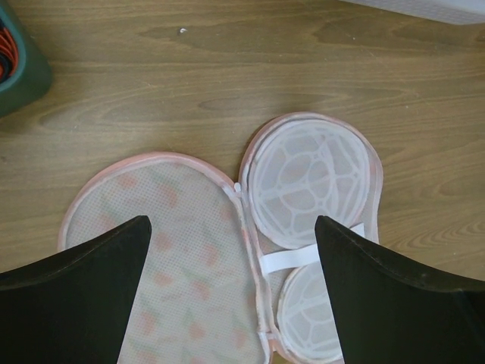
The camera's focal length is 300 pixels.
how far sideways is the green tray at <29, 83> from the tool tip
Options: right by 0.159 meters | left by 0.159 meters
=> left by 0.159 meters
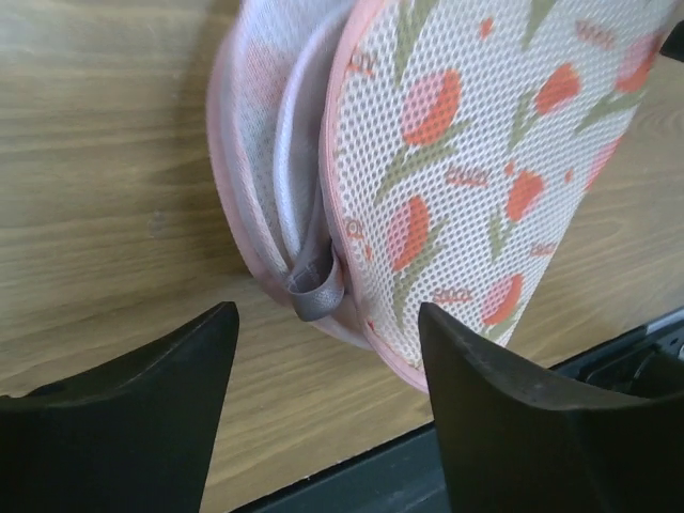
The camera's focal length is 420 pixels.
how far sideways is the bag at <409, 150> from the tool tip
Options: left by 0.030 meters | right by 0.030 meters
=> right by 0.030 meters
